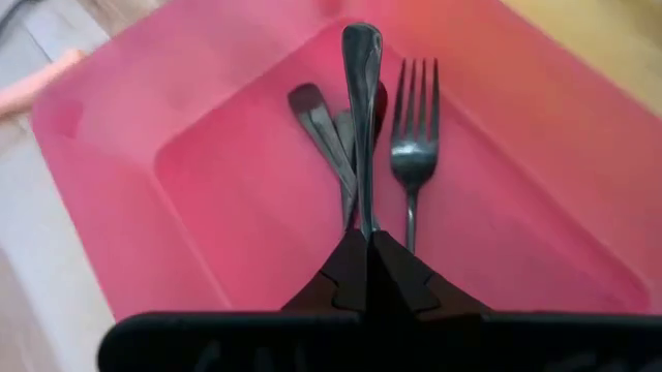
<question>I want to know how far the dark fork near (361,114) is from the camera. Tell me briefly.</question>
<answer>From where the picture was taken, the dark fork near (361,114) is about 0.130 meters away.</answer>
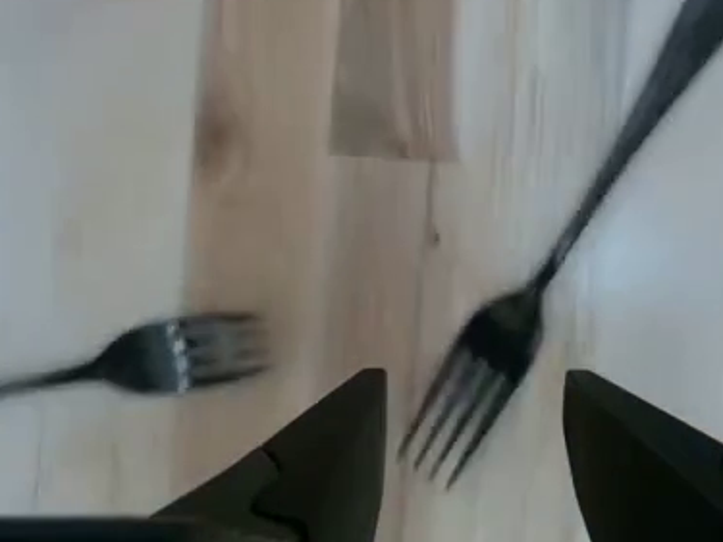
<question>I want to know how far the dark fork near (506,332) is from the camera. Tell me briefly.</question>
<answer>From where the picture was taken, the dark fork near (506,332) is about 0.194 meters away.</answer>
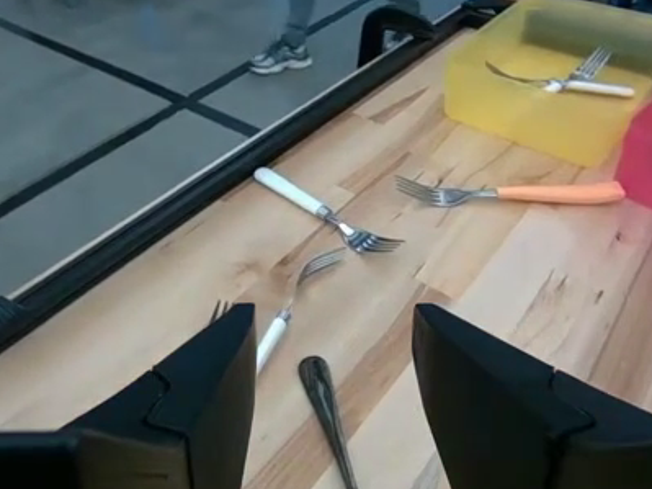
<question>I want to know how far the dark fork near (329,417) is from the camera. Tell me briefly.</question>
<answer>From where the picture was taken, the dark fork near (329,417) is about 0.330 meters away.</answer>
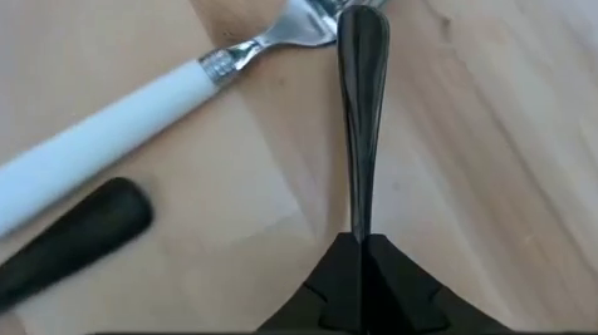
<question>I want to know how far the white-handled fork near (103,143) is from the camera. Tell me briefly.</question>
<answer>From where the picture was taken, the white-handled fork near (103,143) is about 0.125 meters away.</answer>
